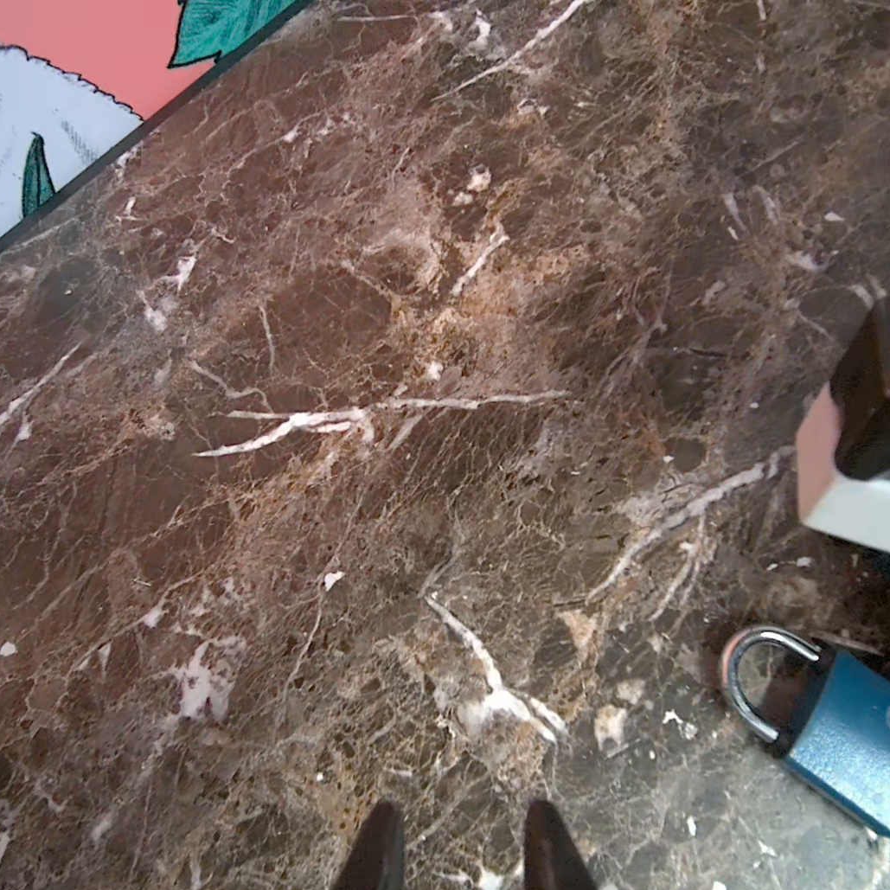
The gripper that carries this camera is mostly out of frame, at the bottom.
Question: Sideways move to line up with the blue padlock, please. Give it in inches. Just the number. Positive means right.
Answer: 5.4

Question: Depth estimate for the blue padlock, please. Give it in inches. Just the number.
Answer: 7.7

